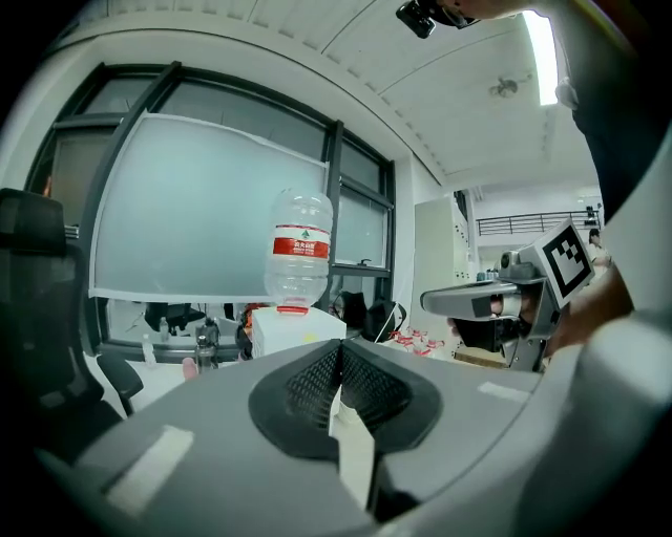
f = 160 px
Q1. How far into the scene is point (x=332, y=271), counting from the camera? In cm, please. A rough figure will do. Spell it out.
A1. One hundred twenty-nine centimetres

Q2. Of point (x=471, y=192) and point (x=455, y=261), is the latter farther from the camera? Write 1 for yes and 0 for no.
A2. 0

Q3. Is point (x=260, y=269) nearer than 200 centimetres to the camera or not? Write 1 for yes and 0 for no.
A3. 1

Q4. What depth does the camera see point (x=406, y=265) at? In cm, please. A rough figure will do. Spell it out.
A4. One hundred sixty-three centimetres

Q5. How far off is point (x=449, y=238) from whoever took this picture? In cm, please. A rough figure will do. Spell it out.
A5. One hundred twenty-nine centimetres

